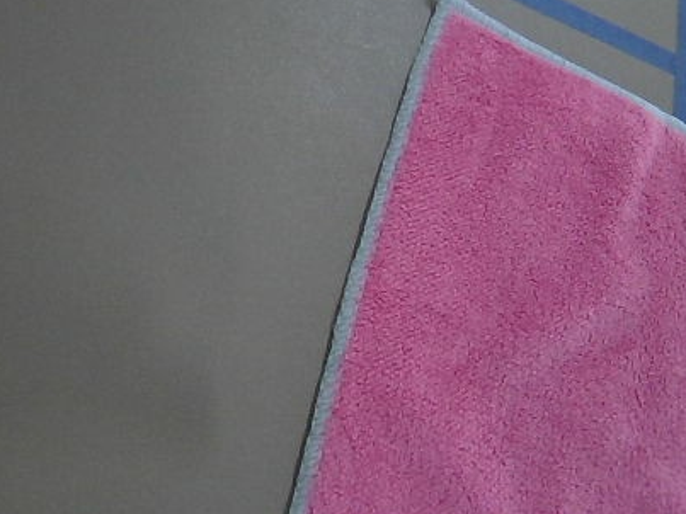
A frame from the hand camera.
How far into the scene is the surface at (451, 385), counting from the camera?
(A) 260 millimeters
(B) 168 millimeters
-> (A)
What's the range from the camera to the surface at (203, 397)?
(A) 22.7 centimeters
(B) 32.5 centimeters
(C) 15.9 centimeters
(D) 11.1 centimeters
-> (A)
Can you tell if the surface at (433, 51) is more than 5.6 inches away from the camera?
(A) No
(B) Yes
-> (B)
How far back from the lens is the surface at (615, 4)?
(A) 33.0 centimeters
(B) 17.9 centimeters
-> (A)
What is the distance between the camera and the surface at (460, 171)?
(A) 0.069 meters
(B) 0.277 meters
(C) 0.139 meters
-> (B)
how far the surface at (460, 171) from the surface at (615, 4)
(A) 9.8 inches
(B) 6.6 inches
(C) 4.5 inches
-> (C)
